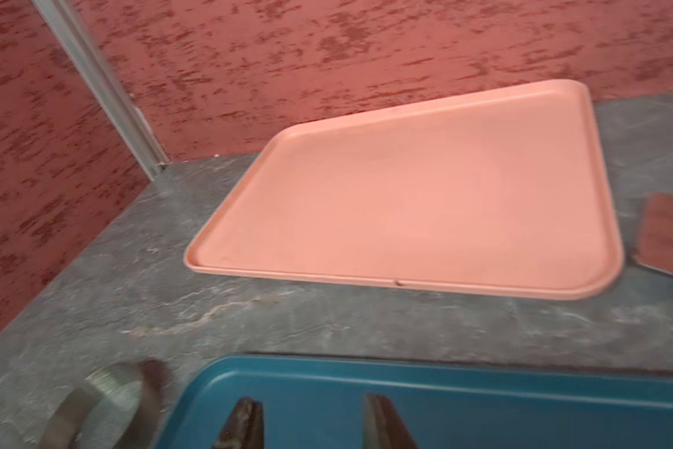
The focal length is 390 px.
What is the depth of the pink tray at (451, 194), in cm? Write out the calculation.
True span ≈ 38.9 cm
Edges: (186, 251), (606, 182)
Span in the image = √((606 − 186)² + (251 − 182)²) = 426 px
Distance from the camera = focal length × true span ÷ span in the image = 390 × 38.9 ÷ 426 = 35.6 cm
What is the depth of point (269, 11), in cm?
48.9
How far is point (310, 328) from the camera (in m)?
0.30
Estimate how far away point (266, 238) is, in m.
0.41
